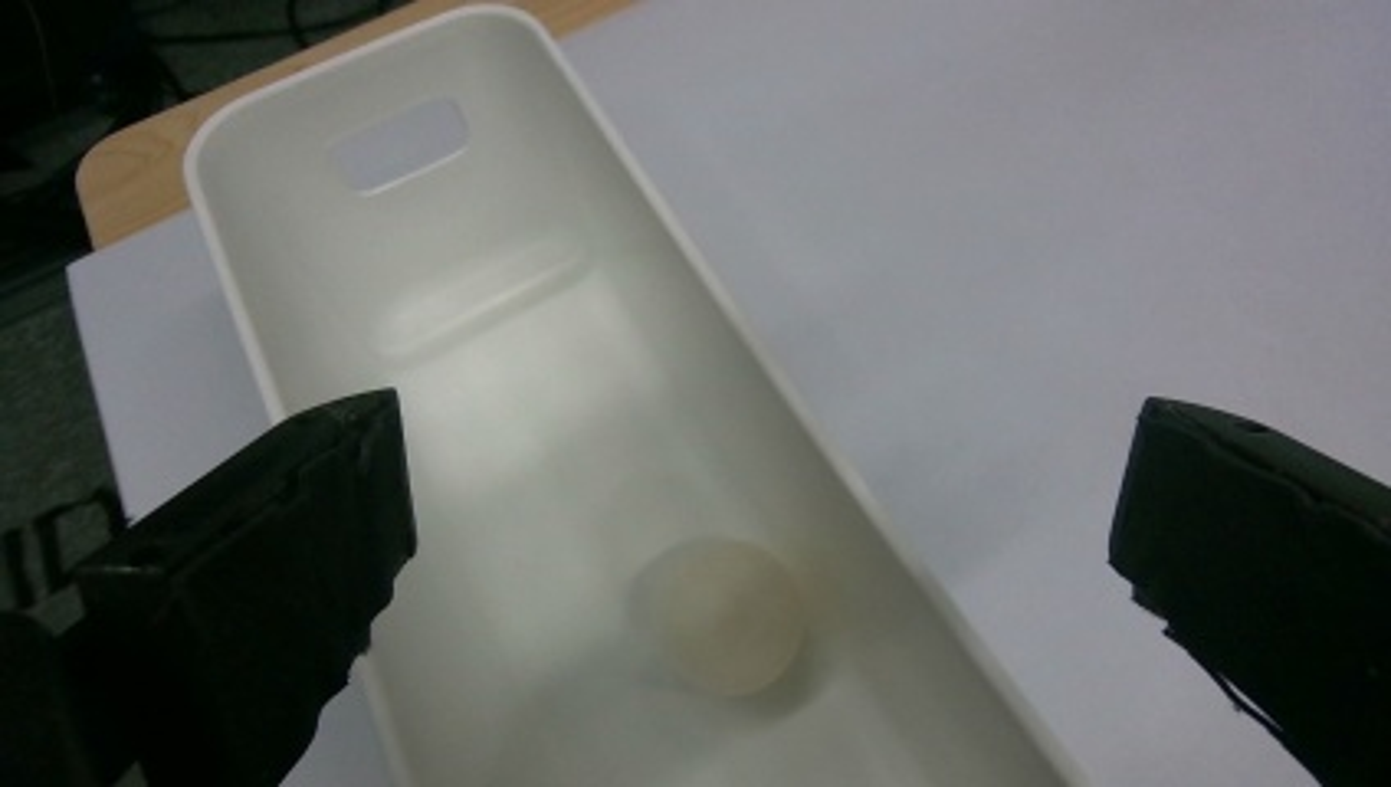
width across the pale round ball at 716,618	45 millimeters
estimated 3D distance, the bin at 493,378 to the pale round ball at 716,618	113 millimeters
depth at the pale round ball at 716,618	212 millimeters
